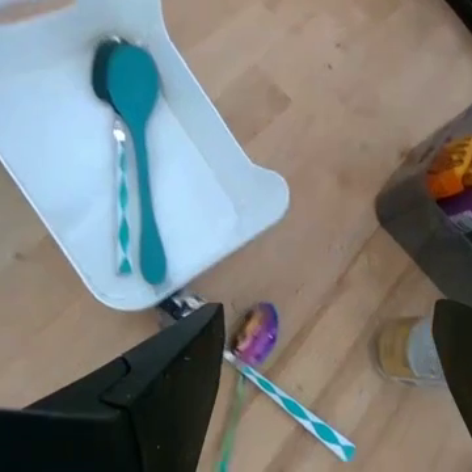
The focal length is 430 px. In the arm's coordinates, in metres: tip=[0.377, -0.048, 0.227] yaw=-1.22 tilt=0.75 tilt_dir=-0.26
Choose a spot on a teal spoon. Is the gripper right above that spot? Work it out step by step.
Teal spoon: pixel (135, 89)
Going straight down, the gripper lands at: (152, 333)
Error right in the image ~ -0.030 m
Error up in the image ~ 0.178 m
Image right, in the arm's axes = (cos(yaw), sin(yaw)) = (cos(-1.22), sin(-1.22)) = (0.344, -0.939)
Image up, in the arm's axes = (-sin(yaw), cos(yaw)) = (0.939, 0.344)
Move = error right * image right + error up * image up = -0.030 * (0.344, -0.939) + 0.178 * (0.939, 0.344) = (0.157, 0.089) m
Goal = tip + move = (0.377, -0.048) + (0.157, 0.089) = (0.534, 0.041) m
Length of the move = sqrt(0.157**2 + 0.089**2) = 0.180 m
Lined up (within 0.02 m)? 0.180 >= 0.02, so no
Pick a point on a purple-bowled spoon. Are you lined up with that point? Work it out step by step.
Purple-bowled spoon: pixel (258, 332)
Going straight down, the gripper lands at: (152, 333)
Error right in the image ~ 0.073 m
Error up in the image ~ 0.001 m
Image right, in the arm's axes = (cos(yaw), sin(yaw)) = (cos(-1.22), sin(-1.22)) = (0.344, -0.939)
Image up, in the arm's axes = (-sin(yaw), cos(yaw)) = (0.939, 0.344)
Move = error right * image right + error up * image up = 0.073 * (0.344, -0.939) + 0.001 * (0.939, 0.344) = (0.026, -0.068) m
Goal = tip + move = (0.377, -0.048) + (0.026, -0.068) = (0.403, -0.116) m
Length of the move = sqrt(0.026**2 + (-0.068)**2) = 0.073 m
Lined up (within 0.02 m)? 0.073 >= 0.02, so no
